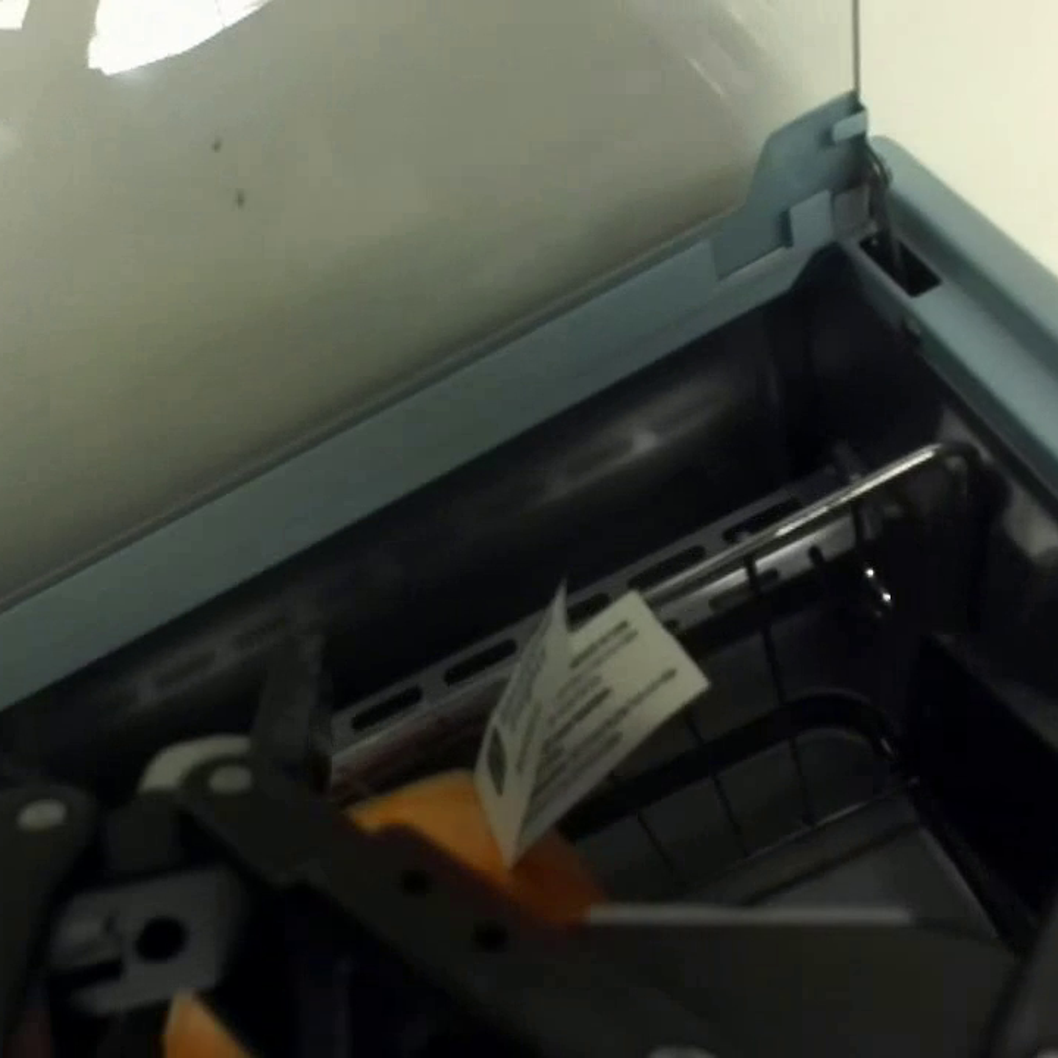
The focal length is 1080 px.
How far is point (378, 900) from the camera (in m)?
0.088
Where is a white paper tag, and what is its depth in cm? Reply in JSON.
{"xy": [587, 720], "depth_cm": 16.8}
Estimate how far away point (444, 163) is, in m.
0.211
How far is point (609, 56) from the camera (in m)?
0.206
